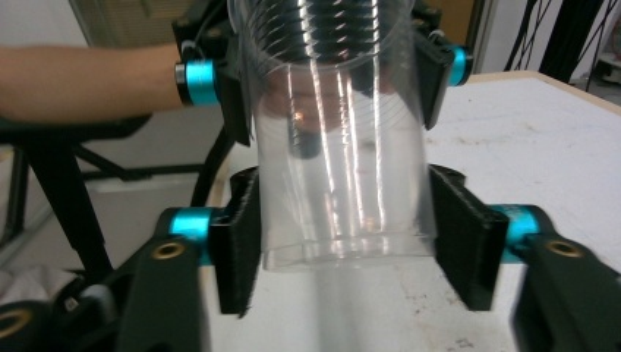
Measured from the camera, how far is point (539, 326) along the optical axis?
0.07 meters

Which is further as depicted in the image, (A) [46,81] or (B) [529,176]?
(B) [529,176]

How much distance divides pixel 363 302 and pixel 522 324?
0.503 feet

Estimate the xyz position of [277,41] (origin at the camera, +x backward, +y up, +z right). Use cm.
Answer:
(-8.9, 3.8, -0.9)

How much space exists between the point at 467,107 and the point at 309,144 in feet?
1.48

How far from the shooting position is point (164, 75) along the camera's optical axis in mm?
261

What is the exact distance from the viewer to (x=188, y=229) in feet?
0.25

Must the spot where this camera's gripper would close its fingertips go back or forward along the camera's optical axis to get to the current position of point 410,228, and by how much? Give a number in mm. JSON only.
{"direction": "back", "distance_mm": 30}

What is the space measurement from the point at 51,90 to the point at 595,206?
483 mm

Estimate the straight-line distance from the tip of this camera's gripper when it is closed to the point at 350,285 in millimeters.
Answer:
135

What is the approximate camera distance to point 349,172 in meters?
0.08

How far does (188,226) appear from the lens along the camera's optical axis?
0.252 feet

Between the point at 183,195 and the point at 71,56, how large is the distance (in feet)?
4.01

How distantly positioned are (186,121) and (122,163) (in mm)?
510

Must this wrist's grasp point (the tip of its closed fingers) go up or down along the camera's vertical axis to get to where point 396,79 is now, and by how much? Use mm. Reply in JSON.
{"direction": "up", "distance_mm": 35}

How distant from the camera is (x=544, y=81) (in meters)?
0.56

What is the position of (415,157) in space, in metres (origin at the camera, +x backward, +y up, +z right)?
(-0.088, 0.005, 0.029)

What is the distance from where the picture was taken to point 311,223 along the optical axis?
8.0 cm

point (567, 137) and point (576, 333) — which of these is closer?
point (576, 333)

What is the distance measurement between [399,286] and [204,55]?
189mm

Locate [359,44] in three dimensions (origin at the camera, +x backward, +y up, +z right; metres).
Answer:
(-0.086, 0.036, 0.014)

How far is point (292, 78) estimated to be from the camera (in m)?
0.09

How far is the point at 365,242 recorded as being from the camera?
7.7cm

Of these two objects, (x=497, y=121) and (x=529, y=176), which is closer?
(x=529, y=176)

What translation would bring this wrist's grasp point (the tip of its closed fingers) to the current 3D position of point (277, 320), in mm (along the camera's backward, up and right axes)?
(-96, -86, -30)

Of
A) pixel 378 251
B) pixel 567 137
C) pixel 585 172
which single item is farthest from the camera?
pixel 567 137

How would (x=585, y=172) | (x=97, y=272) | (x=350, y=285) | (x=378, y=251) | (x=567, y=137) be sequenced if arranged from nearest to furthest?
1. (x=378, y=251)
2. (x=350, y=285)
3. (x=585, y=172)
4. (x=567, y=137)
5. (x=97, y=272)
